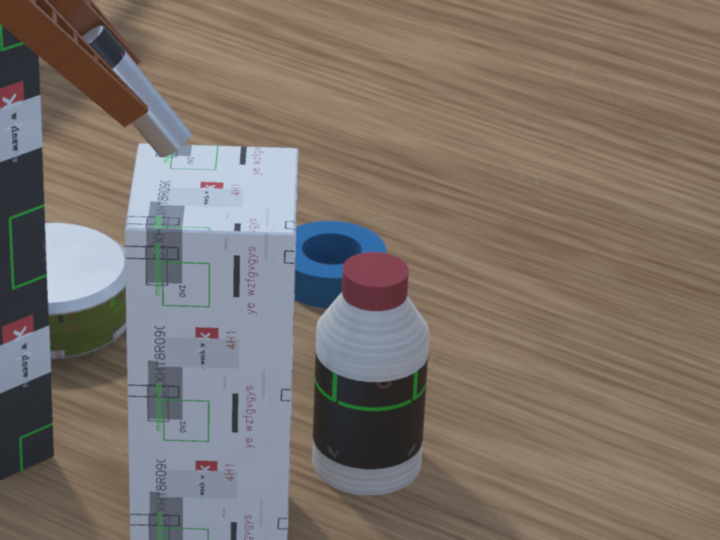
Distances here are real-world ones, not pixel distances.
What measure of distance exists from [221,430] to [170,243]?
0.09m

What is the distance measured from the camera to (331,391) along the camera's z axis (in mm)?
1100

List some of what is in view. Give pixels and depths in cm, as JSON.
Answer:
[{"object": "bottle", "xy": [370, 380], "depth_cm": 108.8}]

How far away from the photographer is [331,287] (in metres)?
1.25

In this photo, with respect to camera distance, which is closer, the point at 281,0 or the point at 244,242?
the point at 244,242

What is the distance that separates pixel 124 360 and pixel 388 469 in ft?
0.55

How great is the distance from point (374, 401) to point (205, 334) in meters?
0.13

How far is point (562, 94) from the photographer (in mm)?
1471

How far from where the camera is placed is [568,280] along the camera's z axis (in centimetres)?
129.0

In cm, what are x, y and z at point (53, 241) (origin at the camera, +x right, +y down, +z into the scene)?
(-15.8, -1.5, 123.7)

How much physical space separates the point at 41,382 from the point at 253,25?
0.48 metres

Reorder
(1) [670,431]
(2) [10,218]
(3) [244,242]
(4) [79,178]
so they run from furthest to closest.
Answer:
(4) [79,178] > (1) [670,431] > (2) [10,218] > (3) [244,242]

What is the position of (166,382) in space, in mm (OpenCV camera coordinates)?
(-80, 47, 999)

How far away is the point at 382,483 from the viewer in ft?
3.67

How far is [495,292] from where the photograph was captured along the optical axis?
50.26 inches

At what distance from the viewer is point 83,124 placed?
1417 mm

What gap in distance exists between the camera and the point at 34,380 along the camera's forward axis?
3.631ft
